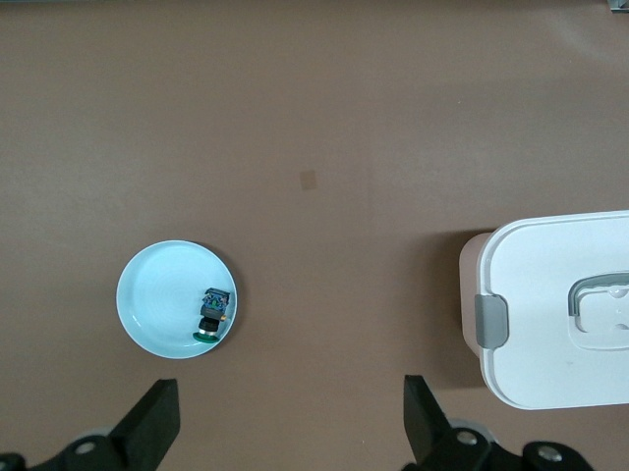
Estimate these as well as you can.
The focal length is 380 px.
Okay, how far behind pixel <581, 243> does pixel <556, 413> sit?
17.0 cm.
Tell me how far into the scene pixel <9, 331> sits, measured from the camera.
60.0 cm.
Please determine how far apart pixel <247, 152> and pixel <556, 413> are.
65.3 cm.
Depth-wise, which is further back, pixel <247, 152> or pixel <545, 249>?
Pixel <247, 152>.
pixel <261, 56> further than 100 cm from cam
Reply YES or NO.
NO.
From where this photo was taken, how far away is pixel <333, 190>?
59.3 cm.
